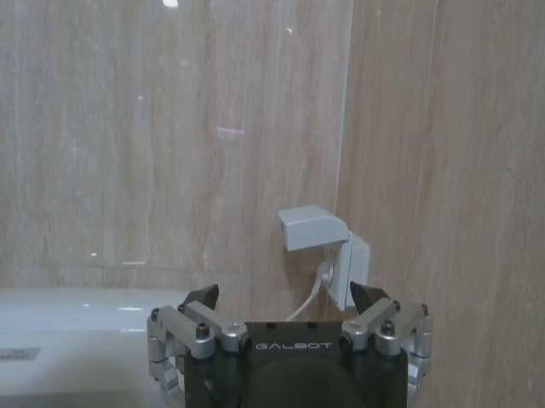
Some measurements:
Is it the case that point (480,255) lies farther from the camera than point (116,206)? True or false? False
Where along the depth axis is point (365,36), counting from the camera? That's 52.0cm.
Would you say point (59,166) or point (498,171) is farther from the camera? Point (59,166).
